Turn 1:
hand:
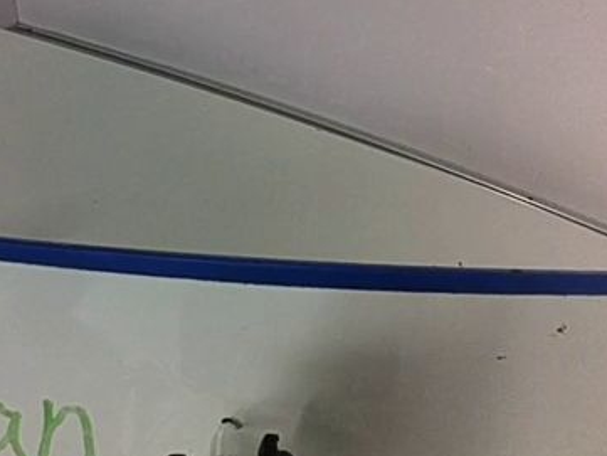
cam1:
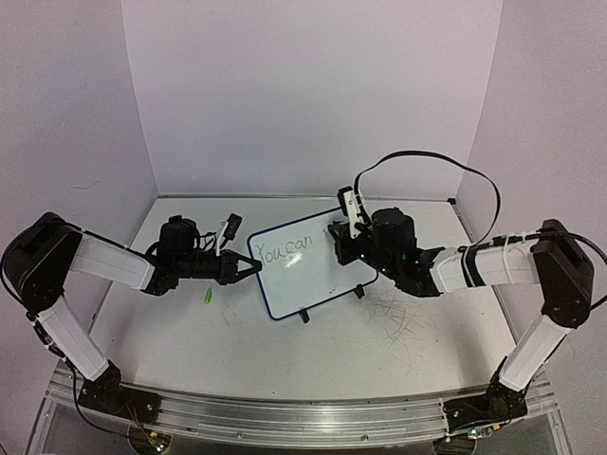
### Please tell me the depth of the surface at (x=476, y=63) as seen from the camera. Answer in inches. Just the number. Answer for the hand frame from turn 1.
18.3

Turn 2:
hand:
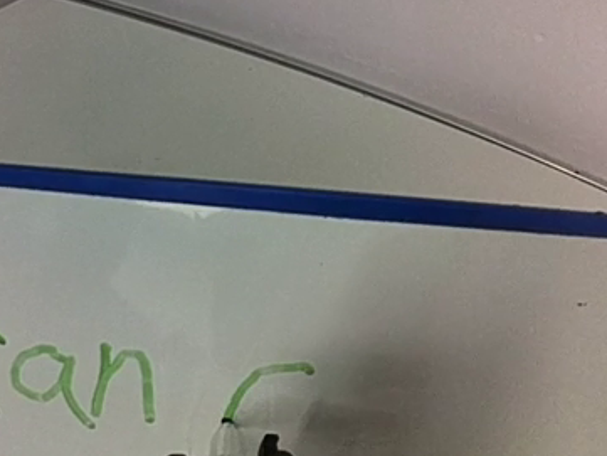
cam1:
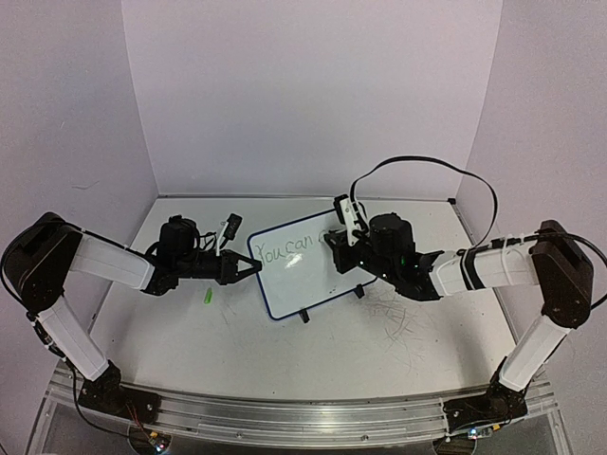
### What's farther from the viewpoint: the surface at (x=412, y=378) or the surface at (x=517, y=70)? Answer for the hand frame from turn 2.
surface at (x=517, y=70)

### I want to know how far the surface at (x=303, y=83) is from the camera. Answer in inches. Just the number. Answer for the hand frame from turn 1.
22.0

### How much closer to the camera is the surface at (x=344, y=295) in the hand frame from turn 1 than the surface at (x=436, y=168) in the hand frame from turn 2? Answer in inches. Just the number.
12.5

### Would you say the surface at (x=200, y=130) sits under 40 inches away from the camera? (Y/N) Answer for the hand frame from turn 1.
Y

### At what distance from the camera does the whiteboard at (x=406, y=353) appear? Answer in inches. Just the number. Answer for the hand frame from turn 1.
5.4

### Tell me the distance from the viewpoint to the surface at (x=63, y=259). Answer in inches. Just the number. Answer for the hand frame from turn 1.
5.2

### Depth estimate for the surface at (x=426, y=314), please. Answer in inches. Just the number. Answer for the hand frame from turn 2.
5.2

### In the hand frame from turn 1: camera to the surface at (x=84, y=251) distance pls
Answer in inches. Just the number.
5.2

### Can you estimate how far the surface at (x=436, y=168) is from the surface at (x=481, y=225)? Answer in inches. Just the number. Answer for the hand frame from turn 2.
13.2

